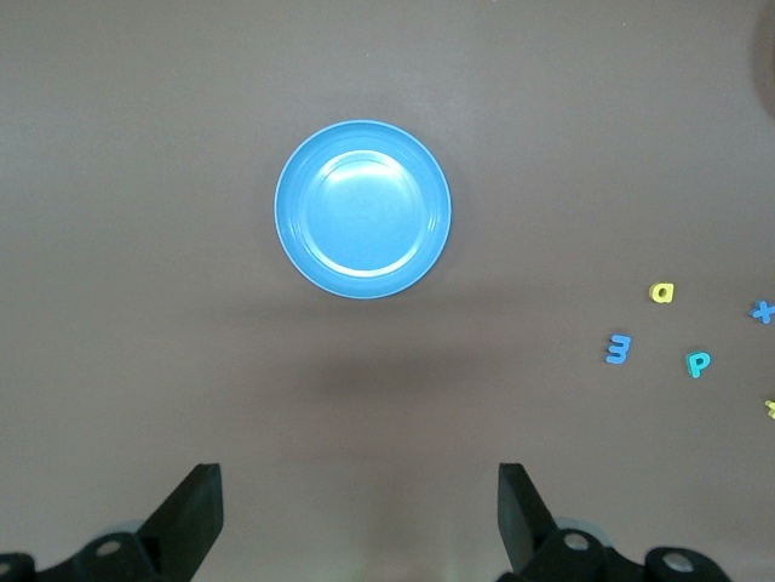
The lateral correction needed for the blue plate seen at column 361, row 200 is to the left.
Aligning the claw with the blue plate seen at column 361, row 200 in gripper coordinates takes 25 millimeters left and 138 millimeters up.
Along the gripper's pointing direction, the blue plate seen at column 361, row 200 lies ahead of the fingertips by 389 millimeters.
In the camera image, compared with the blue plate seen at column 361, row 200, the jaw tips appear lower.
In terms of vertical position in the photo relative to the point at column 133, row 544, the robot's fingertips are further up.
